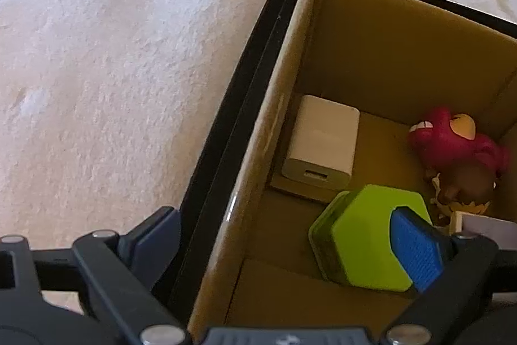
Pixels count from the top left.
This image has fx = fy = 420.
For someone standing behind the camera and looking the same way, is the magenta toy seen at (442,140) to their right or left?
right
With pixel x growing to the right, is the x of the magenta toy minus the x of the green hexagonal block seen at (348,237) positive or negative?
positive
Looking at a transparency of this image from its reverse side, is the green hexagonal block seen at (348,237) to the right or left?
left
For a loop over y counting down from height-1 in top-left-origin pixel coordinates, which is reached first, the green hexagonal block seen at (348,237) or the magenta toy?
the green hexagonal block
